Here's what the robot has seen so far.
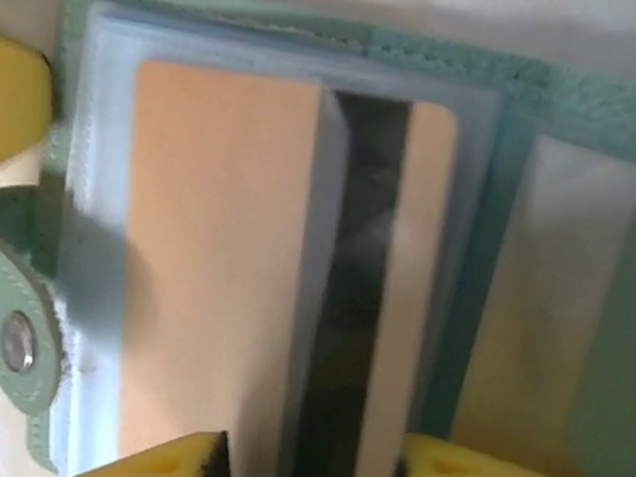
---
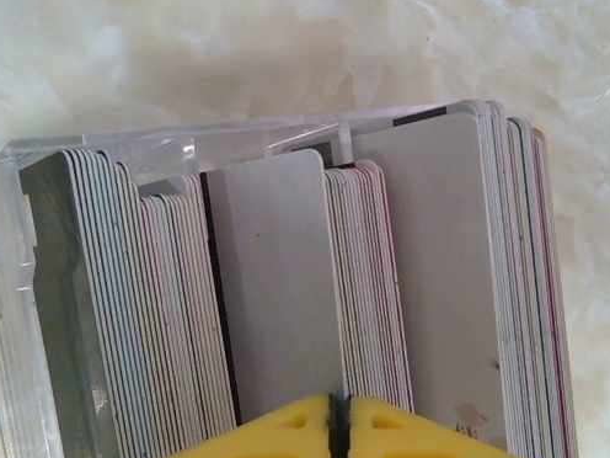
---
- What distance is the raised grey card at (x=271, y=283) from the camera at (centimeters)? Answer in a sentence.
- As far as I can tell, the raised grey card at (x=271, y=283) is 10.4 cm from the camera.
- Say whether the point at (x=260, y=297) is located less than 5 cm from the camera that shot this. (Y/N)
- N
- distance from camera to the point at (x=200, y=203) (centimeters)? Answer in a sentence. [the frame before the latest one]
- The point at (x=200, y=203) sits 9.7 cm from the camera.
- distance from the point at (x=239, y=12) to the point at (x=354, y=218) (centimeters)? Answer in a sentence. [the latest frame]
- The distance from the point at (x=239, y=12) to the point at (x=354, y=218) is 9.4 cm.
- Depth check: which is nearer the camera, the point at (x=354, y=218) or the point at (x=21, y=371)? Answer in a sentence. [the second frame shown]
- Out of the point at (x=354, y=218) and the point at (x=21, y=371), closest to the camera is the point at (x=354, y=218).
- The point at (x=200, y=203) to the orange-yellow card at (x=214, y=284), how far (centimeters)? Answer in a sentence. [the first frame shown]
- Between the point at (x=200, y=203) and the orange-yellow card at (x=214, y=284), the distance is 1.3 cm.
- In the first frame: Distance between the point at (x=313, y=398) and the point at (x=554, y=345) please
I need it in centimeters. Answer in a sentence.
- The real-world distance between the point at (x=313, y=398) and the point at (x=554, y=345) is approximately 3.5 cm.
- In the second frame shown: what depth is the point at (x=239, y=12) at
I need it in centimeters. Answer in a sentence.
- Along the camera's viewing axis, the point at (x=239, y=12) is 15.7 cm out.
